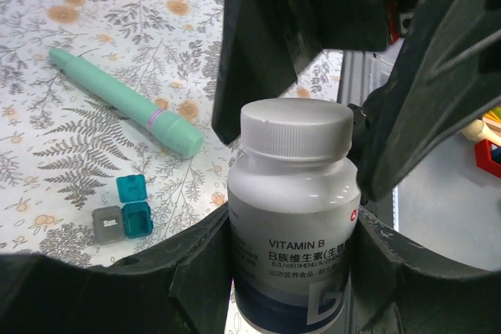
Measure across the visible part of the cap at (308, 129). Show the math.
True size ≈ 3.5 cm
Endpoints: (241, 129), (351, 129)
Size in pixels = 351 - 241 = 110 px
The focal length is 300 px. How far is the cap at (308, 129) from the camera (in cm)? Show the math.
Distance = focal length · true size / size in pixels = 300 · 3.5 / 110 = 9.5 cm
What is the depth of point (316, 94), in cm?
59.1
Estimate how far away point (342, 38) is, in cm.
15.2
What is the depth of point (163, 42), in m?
0.508
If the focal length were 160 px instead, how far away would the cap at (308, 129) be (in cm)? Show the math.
Distance = focal length · true size / size in pixels = 160 · 3.5 / 110 = 5.1 cm
